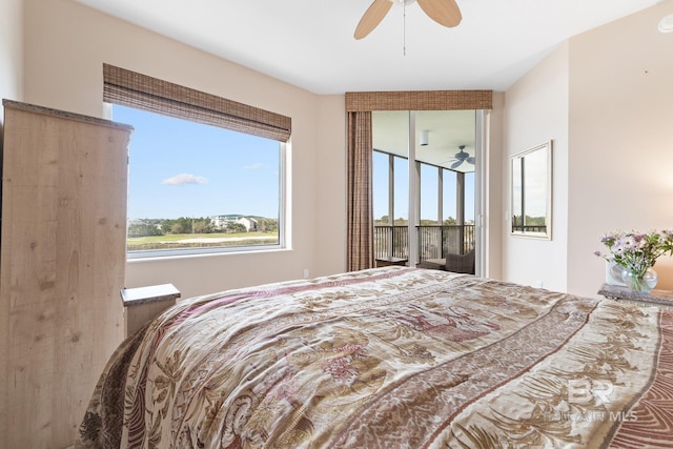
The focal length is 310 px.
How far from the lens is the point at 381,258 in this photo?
4137mm

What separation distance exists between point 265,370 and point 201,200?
2.86 meters

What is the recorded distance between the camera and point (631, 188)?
2.53m

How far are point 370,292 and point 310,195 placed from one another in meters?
2.73

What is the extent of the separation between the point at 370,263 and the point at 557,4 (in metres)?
3.02

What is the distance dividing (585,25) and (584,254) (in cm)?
200

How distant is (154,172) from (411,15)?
266 centimetres

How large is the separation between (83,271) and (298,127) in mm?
2917

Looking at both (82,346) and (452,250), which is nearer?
(82,346)

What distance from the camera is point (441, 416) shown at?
53 centimetres

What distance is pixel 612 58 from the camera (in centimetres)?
262

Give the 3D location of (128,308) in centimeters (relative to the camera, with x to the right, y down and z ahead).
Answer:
(-82, 33, 120)

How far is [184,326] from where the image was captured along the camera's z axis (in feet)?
3.41

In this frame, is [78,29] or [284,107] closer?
[78,29]

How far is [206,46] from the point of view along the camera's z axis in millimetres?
2965

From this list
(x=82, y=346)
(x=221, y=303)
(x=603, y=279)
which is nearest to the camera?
(x=221, y=303)

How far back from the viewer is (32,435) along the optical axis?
1.35m

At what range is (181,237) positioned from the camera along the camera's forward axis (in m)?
3.09

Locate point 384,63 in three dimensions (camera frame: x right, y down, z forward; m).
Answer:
(0.51, -1.70, 3.23)

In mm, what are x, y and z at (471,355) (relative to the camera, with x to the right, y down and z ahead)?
(346, 337, 782)

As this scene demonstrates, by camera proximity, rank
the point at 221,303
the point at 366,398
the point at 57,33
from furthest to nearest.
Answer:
the point at 57,33
the point at 221,303
the point at 366,398

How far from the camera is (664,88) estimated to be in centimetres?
240

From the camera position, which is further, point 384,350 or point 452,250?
point 452,250
